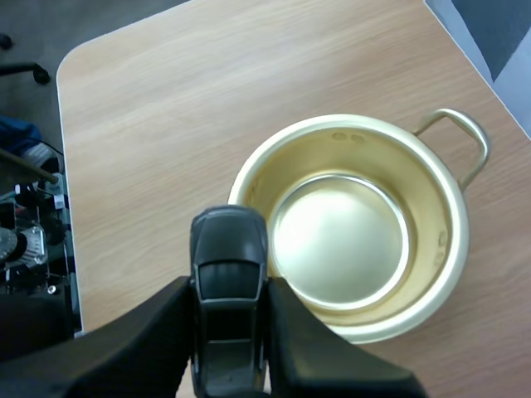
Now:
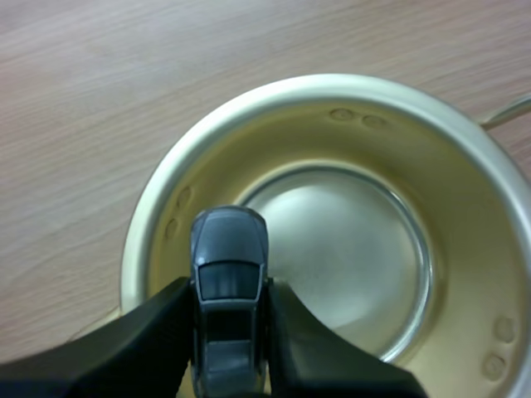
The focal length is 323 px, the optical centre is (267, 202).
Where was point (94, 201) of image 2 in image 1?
[184, 209]
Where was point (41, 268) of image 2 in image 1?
[147, 255]
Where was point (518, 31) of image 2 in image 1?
[442, 92]
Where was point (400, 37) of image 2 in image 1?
[373, 99]
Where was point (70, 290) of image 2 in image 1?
[168, 268]
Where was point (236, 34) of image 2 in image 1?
[272, 104]
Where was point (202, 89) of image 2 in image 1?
[253, 136]
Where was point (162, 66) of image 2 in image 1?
[226, 125]
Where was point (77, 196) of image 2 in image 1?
[172, 206]
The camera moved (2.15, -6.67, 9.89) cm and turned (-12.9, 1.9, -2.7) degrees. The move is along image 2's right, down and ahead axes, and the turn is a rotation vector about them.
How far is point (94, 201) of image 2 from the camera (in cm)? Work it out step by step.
In image 1: (184, 209)
Lens distortion: small
With the camera's turn undone = (184, 209) rotated by (12.9, -1.9, 2.7) degrees = (172, 131)
Shift in x = 172 − 94 = 78 px
Pixels from centre = 172 − 267 = -95 px
Depth = (focal length × move right − pixels from centre × move ahead) ÷ shift = (323 × 2.15 − (-95) × 9.89) ÷ 78 = (694.45 − (-939.55)) ÷ 78 = 1634 ÷ 78 = 20.9 cm
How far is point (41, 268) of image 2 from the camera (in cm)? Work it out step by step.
In image 1: (147, 255)
Lens distortion: small
With the camera's turn undone = (147, 255) rotated by (12.9, -1.9, 2.7) degrees = (135, 176)
Shift in x = 135 − 41 = 94 px
Pixels from centre = 135 − 267 = -132 px
Depth = (focal length × move right − pixels from centre × move ahead) ÷ shift = (323 × 2.15 − (-132) × 9.89) ÷ 94 = (694.45 − (-1305.48)) ÷ 94 = 1999.93 ÷ 94 = 21.3 cm
